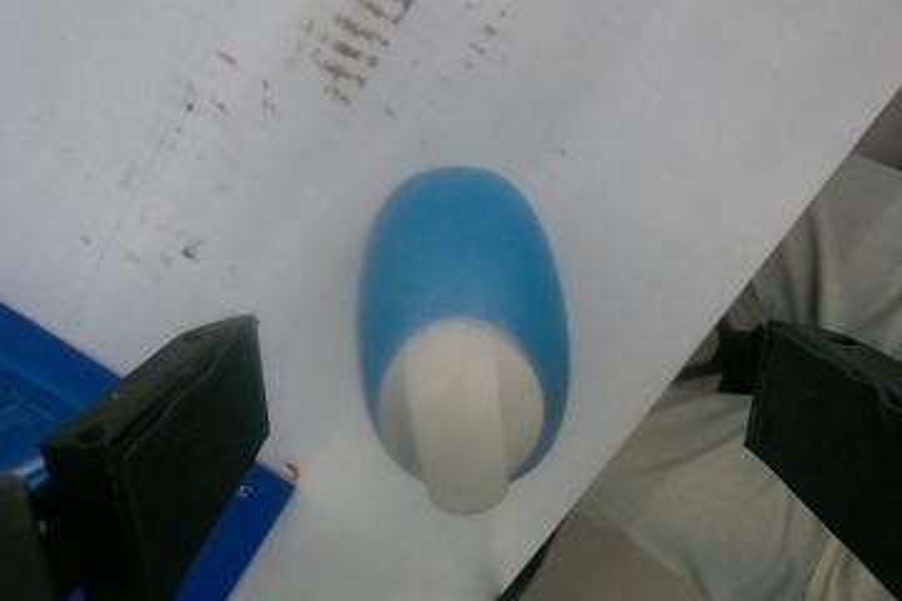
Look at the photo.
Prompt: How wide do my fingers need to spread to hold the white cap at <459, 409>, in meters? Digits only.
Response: 0.032

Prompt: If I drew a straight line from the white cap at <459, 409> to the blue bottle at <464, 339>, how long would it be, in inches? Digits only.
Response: 0.6

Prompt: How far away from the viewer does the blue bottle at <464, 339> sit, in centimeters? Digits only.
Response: 10.6

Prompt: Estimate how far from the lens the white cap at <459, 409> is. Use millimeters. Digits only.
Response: 99

